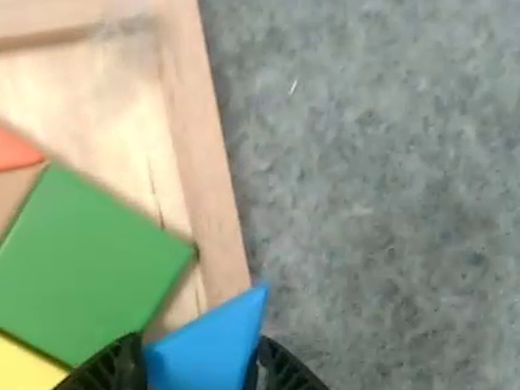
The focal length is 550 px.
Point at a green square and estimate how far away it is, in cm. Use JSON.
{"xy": [79, 264], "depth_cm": 14.0}
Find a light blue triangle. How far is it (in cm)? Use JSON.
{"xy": [207, 373], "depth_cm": 12.2}
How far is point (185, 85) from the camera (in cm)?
14.2
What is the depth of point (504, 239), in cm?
17.3
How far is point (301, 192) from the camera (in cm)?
15.7
